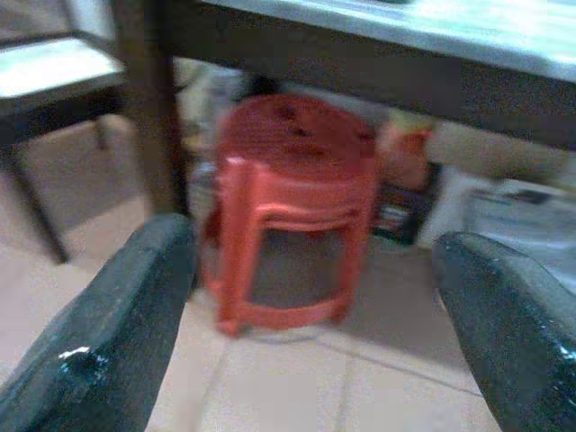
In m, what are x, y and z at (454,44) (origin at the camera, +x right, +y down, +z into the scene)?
(0.147, -0.154, 0.330)

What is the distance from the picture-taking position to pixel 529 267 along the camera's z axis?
73 millimetres

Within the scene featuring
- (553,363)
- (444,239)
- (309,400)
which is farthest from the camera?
(309,400)

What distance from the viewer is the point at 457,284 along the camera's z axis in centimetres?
9.0

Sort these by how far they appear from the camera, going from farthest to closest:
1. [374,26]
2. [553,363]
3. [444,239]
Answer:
[374,26] > [444,239] > [553,363]

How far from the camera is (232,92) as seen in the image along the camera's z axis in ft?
3.17

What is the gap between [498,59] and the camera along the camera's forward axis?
0.33 meters

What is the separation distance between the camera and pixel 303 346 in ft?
2.83

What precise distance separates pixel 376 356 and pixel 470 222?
389mm

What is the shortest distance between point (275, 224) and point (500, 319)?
0.53 meters

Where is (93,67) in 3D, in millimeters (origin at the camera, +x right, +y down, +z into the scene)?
(-456, -338, 832)

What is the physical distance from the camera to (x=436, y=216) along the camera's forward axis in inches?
40.64

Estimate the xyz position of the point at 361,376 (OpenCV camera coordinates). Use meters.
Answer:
(0.155, 0.366, 0.827)

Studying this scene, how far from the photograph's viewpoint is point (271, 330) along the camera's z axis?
2.882ft

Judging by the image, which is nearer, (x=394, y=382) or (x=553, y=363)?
(x=553, y=363)

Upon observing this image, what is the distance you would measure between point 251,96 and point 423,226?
0.61 meters

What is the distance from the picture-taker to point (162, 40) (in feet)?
1.45

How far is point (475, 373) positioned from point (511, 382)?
0.47 inches

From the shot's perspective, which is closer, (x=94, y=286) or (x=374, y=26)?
(x=94, y=286)

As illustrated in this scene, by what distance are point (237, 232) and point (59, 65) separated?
23.35 inches

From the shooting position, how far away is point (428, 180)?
1021mm

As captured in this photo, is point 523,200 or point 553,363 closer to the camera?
point 553,363

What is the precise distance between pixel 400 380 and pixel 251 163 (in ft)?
2.00
